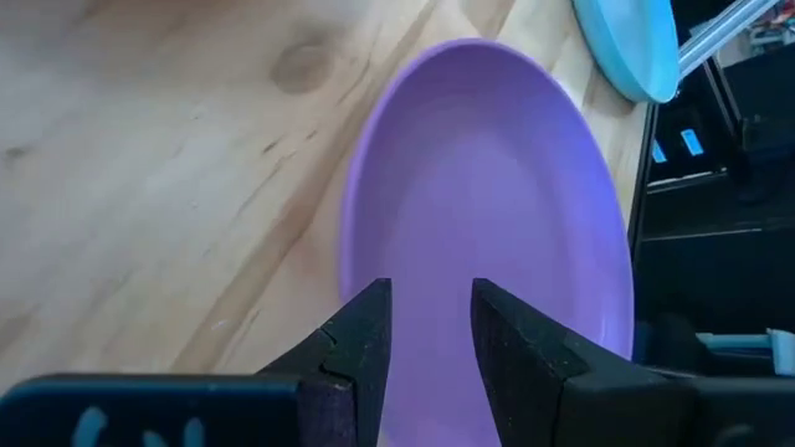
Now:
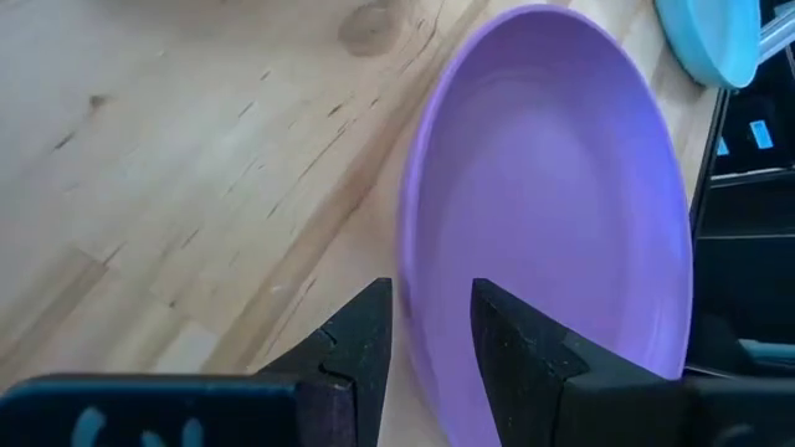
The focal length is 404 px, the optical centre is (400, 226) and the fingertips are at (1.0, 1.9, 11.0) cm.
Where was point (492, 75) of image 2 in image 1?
[425, 104]
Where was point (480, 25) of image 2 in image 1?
[413, 58]
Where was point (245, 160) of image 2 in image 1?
[178, 202]
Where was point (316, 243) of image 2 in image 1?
[256, 278]
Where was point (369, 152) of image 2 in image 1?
[307, 184]
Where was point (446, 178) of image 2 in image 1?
[386, 205]
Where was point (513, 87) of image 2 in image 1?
[447, 115]
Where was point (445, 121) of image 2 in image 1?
[381, 149]
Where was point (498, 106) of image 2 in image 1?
[434, 133]
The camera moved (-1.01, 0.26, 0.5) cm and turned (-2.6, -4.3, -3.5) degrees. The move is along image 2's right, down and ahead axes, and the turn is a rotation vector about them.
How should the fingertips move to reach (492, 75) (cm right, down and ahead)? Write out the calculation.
In image 1: (425, 104)
Lens distortion: small
Without the rotation = (425, 104) rotated by (2.6, 4.3, 3.5) degrees = (464, 85)
Disparity in x = 464 - 492 = -28 px
Pixels from centre = 464 - 400 = 64 px
Depth = (focal length * move right - pixels from centre * move ahead) / disparity = (404 * (-1.01) - 64 * 0.5) / (-28) = (-408.04 - 32) / (-28) = -440.04 / (-28) = 15.7 cm
Right of the camera = (x - centre x) * depth / focal length = (492 - 400) * 15.7 / 404 = 3.6 cm
Down from the camera = (y - centre y) * depth / focal length = (75 - 226) * 15.7 / 404 = -5.9 cm
Offset = (right, down, depth) - fingertips = (3.6, -5.9, 15.7) - (1.0, 1.9, 11.0) = (2.6, -7.8, 4.7) cm
Between the fingers? no
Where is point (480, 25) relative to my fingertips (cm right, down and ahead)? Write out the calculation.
In image 1: (413, 58)
Lens distortion: small
Without the rotation = (413, 58) rotated by (2.6, 4.3, 3.5) degrees = (455, 37)
Disparity in x = 455 - 480 = -25 px
Pixels from centre = 455 - 400 = 55 px
Depth = (focal length * move right - pixels from centre * move ahead) / disparity = (404 * (-1.01) - 55 * 0.5) / (-25) = (-408.04 - 27.5) / (-25) = -435.54 / (-25) = 17.4 cm
Right of the camera: about 3.5 cm
Down from the camera: about -8.8 cm
Offset = (right, down, depth) - fingertips = (3.5, -8.8, 17.4) - (1.0, 1.9, 11.0) = (2.5, -10.7, 6.4) cm
Between the fingers? no
